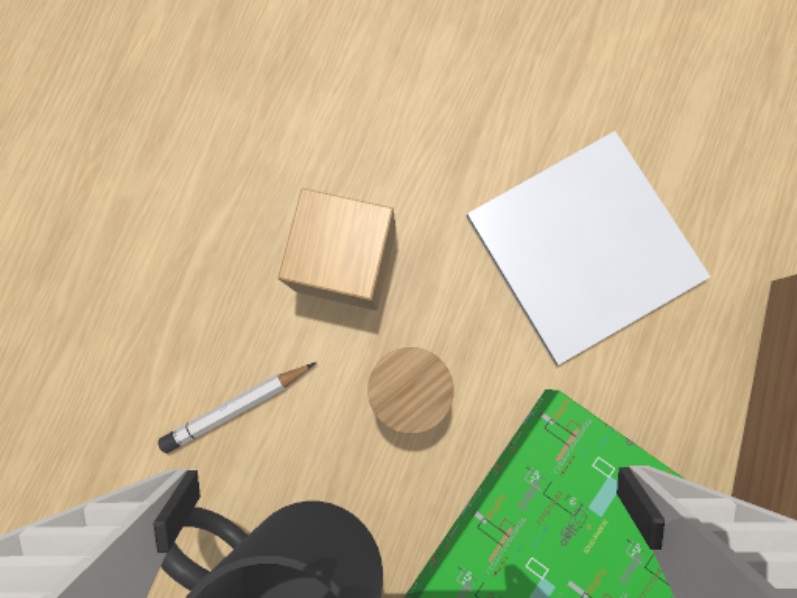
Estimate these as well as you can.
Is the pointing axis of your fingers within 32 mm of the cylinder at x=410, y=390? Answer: no
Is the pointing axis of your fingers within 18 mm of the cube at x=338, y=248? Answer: no
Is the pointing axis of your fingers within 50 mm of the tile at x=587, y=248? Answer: no
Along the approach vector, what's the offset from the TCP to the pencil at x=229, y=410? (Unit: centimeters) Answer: Something like 22.5 cm.
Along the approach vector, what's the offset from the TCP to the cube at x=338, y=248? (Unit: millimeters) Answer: 219 mm along the approach axis.
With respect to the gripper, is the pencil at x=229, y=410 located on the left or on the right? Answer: My answer: left.
